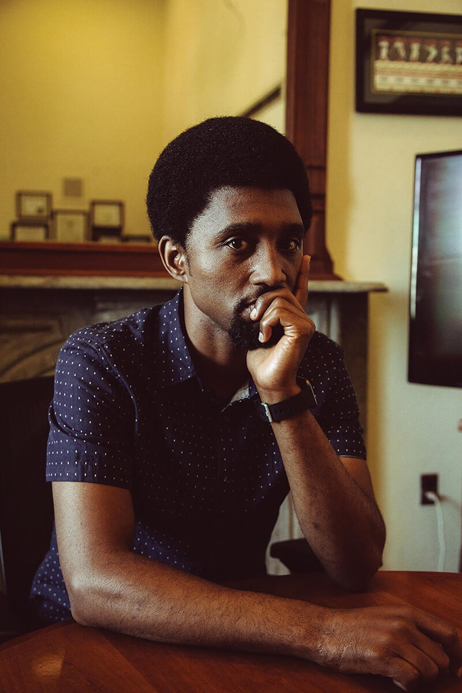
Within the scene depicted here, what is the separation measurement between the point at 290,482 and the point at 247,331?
262mm

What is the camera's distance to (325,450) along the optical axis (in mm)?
990

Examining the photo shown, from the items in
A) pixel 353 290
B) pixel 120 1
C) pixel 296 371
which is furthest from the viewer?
pixel 120 1

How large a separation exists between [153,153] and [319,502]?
329 centimetres

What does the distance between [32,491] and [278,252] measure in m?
0.61

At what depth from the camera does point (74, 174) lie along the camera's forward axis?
388 centimetres

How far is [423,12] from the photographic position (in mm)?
2158

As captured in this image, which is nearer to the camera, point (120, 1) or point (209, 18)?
point (209, 18)

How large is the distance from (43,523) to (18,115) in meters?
3.20

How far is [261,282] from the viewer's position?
1.02 m

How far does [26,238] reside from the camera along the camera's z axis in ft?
11.2

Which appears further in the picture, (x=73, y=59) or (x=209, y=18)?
(x=73, y=59)

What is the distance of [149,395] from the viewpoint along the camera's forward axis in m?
1.06

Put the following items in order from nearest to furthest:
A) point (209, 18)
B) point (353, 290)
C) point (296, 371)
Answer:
point (296, 371)
point (353, 290)
point (209, 18)

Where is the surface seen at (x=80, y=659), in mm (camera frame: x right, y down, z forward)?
(-168, 350, 680)

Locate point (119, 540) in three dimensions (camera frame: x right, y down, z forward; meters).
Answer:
(-0.15, 0.27, 0.84)

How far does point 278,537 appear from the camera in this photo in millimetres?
2289

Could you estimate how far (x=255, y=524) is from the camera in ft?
3.72

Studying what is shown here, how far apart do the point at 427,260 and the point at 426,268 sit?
27 mm

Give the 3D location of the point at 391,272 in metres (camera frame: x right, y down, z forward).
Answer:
(0.60, -0.28, 2.27)

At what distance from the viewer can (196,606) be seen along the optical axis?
2.39ft

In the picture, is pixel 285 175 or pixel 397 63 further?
pixel 397 63

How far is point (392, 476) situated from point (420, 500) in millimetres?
148
